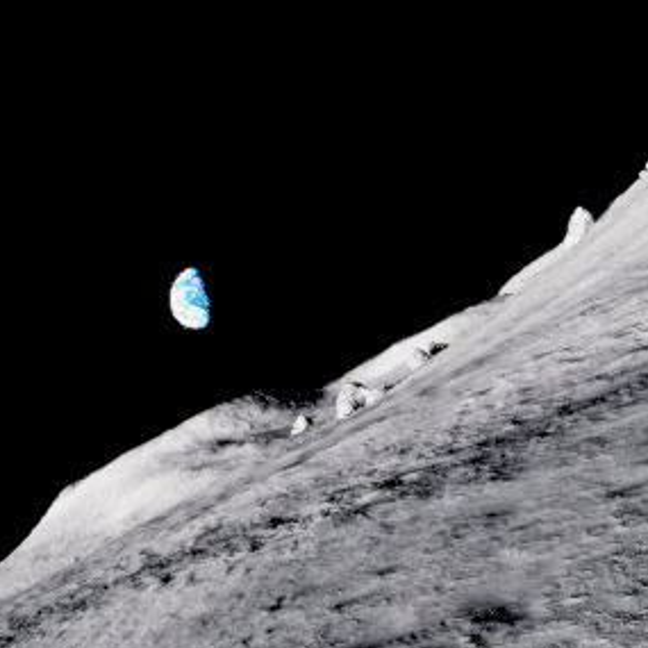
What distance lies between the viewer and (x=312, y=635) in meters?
9.57

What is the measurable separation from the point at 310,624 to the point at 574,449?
19.9 feet

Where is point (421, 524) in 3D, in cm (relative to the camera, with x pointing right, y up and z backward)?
(176, -376, -1330)

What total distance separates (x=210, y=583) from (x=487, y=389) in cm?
1608

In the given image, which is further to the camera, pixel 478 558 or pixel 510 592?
pixel 478 558

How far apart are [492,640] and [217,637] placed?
6.80 meters

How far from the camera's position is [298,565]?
1508 cm

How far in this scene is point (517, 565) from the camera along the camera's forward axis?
8585 mm

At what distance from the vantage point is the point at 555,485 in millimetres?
11465

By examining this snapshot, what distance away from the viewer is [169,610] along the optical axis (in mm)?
17361

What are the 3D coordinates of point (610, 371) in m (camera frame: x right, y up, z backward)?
(7.66, -1.47, -20.65)

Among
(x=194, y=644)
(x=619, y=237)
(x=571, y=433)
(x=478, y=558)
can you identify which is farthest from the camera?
(x=619, y=237)

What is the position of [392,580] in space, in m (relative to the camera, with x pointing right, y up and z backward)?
(0.97, -3.81, -10.43)

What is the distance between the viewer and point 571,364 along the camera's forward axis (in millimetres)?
25556

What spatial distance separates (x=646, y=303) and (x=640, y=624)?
26.0 m

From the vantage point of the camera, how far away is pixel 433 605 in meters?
8.51

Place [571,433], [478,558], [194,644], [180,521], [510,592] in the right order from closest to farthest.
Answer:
[510,592], [478,558], [194,644], [571,433], [180,521]

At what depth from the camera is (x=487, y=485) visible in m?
13.9

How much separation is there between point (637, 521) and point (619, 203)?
2878 inches

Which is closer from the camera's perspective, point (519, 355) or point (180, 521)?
point (519, 355)

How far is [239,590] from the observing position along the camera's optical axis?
1550 centimetres

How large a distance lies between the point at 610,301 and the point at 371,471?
17.2m

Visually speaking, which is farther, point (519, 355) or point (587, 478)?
point (519, 355)
